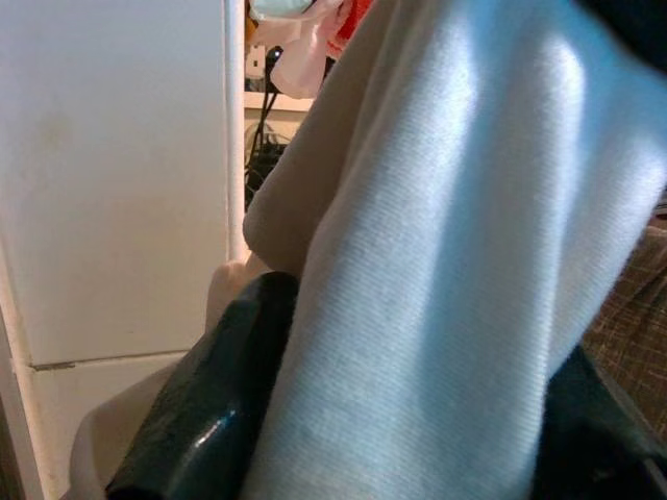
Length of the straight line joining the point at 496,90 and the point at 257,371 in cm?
approx. 5.3 centimeters
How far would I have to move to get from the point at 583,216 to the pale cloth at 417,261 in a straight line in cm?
approx. 2.6 centimeters
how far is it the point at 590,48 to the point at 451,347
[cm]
approx. 4.7 centimeters
